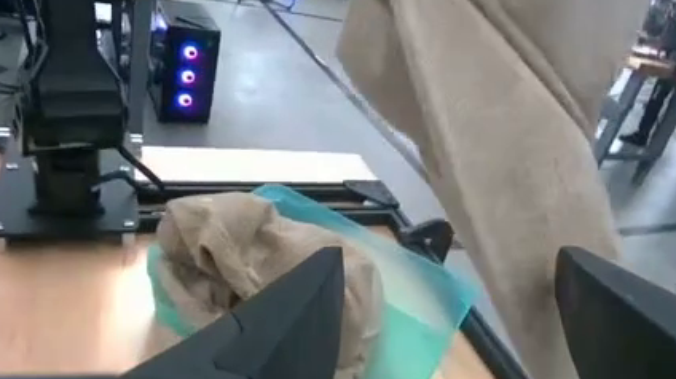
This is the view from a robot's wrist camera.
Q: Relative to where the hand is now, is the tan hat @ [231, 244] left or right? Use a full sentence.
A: The tan hat @ [231, 244] is positioned to the gripper's left.
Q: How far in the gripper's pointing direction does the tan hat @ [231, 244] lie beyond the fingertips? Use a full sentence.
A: Counting only the direction the gripper points, the tan hat @ [231, 244] is ahead of the jaw tips by 0.238 metres.
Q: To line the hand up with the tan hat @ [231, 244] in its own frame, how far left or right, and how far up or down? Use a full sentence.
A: To center the tan hat @ [231, 244] on the tool axis, the gripper moves 0.127 metres to the left and 0.114 metres down.
